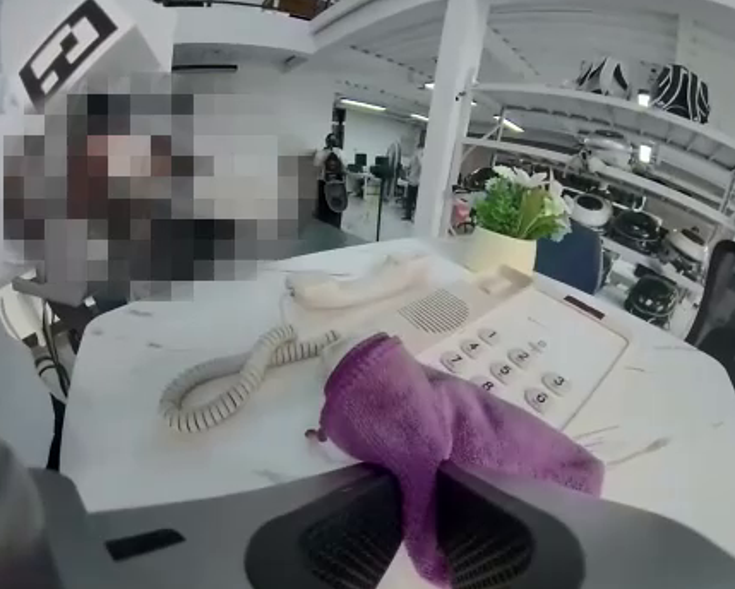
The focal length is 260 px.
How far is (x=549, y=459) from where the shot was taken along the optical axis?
8.3 cm

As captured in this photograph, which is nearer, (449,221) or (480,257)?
(480,257)

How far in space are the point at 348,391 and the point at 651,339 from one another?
0.46 m

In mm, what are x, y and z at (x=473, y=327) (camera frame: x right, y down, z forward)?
(80, 24, 183)

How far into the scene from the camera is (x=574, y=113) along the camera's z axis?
137.8cm

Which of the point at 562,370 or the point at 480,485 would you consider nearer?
the point at 480,485

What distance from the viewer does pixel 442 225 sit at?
2.12m

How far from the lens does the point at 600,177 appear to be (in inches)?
45.65

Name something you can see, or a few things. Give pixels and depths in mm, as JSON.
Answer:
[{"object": "purple cloth", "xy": [439, 415], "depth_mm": 94}]

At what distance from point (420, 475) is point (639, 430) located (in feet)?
0.75

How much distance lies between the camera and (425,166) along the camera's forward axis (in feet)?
6.58

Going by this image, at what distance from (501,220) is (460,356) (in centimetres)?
31.2

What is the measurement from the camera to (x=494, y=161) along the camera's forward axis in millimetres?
2133

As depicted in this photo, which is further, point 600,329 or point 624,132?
point 624,132

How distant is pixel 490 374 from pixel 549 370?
40mm

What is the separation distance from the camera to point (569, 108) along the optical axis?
1.34m

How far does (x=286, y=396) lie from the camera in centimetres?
18.3

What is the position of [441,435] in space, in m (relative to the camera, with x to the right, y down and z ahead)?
(0.027, 0.055, 0.088)
